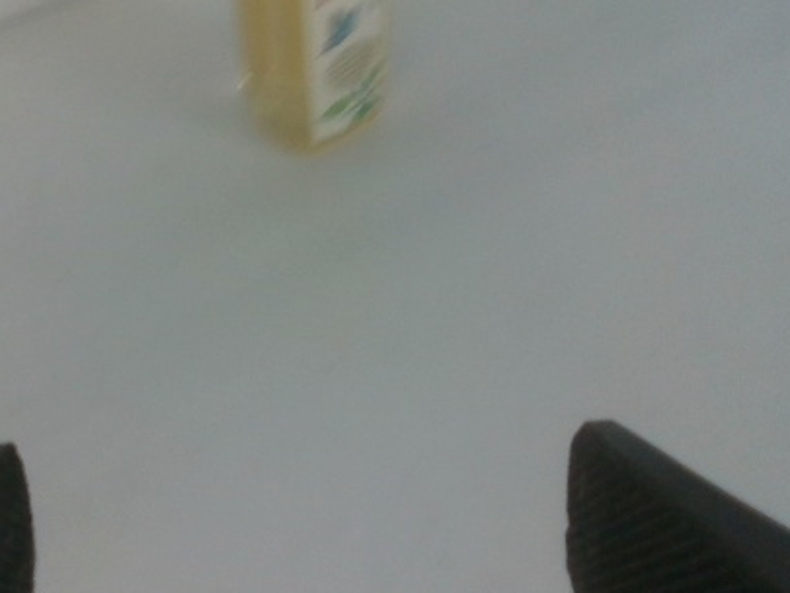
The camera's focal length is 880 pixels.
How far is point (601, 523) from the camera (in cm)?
10.9
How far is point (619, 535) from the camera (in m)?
0.104
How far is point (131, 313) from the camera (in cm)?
40.2
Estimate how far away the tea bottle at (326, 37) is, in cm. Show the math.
Real span ≈ 6.6 cm
Edges: (240, 37), (387, 37)
Apparent span = 387 - 240 = 147 px
Depth = focal length * real span / apparent span = 880 * 6.6 / 147 = 39.5 cm
